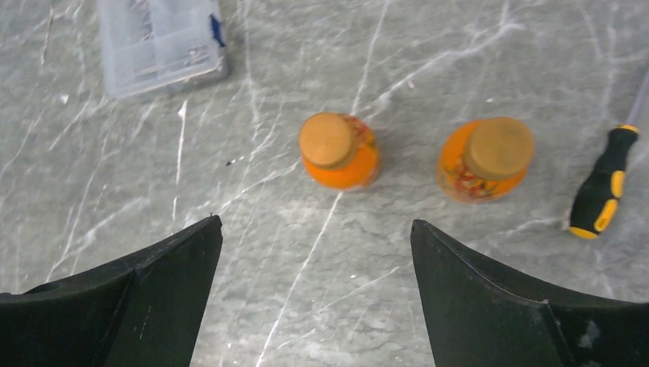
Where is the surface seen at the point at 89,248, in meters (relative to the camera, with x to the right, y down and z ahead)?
(-0.287, 0.079, 0.425)

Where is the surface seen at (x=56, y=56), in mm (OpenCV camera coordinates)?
(-358, -169, 464)

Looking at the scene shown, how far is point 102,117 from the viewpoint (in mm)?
438

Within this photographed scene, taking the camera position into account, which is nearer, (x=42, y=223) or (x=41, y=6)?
(x=42, y=223)

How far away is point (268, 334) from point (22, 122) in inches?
17.04

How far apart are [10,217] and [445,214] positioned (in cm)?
54.1

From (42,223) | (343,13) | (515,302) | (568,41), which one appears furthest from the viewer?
(42,223)

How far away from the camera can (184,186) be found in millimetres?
403

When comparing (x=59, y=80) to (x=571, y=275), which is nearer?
(x=571, y=275)

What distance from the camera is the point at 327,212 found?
363 millimetres

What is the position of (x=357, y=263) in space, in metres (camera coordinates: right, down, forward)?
(0.033, 0.080, 0.351)

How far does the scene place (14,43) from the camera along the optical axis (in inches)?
19.01

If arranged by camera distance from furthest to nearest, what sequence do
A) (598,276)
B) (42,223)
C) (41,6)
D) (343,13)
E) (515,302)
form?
(41,6), (42,223), (343,13), (598,276), (515,302)

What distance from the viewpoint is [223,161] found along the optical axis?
0.395m

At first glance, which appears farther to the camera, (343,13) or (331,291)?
(343,13)

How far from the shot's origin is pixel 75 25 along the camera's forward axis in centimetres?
46.2

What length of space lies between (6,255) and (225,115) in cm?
34.8

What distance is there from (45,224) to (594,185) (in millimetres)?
605

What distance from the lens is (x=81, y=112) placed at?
1.464 feet

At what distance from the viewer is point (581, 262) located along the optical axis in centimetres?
30.7

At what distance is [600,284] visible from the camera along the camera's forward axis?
0.992ft

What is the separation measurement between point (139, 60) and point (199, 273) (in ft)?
1.140

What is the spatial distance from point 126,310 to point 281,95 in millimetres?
330
